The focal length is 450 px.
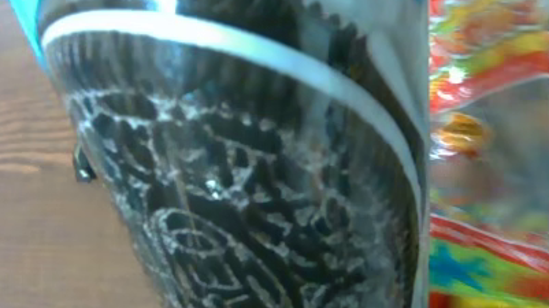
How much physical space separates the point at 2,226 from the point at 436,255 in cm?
39.2

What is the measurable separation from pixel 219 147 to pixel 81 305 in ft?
1.152

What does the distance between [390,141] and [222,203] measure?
0.83 inches

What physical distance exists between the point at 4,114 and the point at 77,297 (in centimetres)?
22.5

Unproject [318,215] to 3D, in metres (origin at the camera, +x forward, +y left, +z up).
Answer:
(0.049, -0.005, -0.007)

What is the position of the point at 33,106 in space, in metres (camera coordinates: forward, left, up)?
(0.457, 0.230, 0.046)

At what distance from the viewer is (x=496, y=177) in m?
0.178

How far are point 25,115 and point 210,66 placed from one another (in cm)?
47.4

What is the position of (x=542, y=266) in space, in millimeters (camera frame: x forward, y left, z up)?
(159, -103, -43)

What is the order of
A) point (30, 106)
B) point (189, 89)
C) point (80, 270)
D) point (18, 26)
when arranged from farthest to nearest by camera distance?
1. point (18, 26)
2. point (30, 106)
3. point (80, 270)
4. point (189, 89)

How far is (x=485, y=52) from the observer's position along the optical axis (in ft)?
0.598

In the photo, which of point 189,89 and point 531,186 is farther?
point 531,186

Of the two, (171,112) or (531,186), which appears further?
(531,186)

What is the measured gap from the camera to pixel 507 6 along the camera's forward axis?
0.178m

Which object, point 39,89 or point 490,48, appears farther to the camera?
point 39,89

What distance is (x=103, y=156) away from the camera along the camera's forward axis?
0.176 feet

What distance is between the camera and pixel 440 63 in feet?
0.632

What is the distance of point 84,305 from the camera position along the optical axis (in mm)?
347

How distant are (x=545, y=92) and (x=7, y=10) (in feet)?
1.852

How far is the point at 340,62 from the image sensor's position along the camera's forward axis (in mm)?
47

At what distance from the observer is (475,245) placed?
0.170 m

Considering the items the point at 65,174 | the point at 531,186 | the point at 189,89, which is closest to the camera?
the point at 189,89

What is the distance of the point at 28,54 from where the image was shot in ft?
1.608
